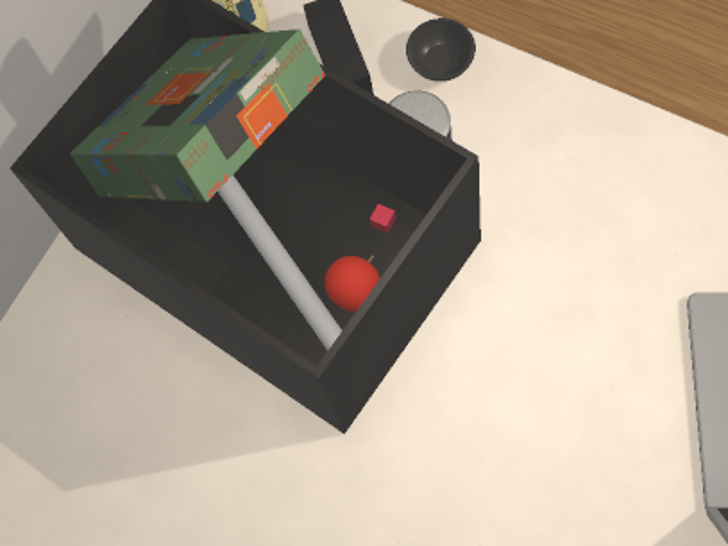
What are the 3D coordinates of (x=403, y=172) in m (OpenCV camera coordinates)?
(0.042, -0.107, 1.373)

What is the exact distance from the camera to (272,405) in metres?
1.389

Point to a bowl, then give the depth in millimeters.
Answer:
(440,49), 1513 millimeters

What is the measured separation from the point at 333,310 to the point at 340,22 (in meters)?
0.338

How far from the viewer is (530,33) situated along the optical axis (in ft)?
8.185

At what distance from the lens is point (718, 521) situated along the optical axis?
4.068ft

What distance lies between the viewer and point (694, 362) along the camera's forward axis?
1.351 metres

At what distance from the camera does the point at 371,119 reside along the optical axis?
4.249 feet

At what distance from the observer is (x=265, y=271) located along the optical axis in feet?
4.720

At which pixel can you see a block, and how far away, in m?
(337, 40), 1.478 m

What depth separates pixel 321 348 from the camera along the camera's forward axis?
1.402 metres

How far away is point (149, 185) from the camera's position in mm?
1212

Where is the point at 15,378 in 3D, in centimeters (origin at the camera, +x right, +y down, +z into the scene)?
(-38.3, 11.5, 142.6)
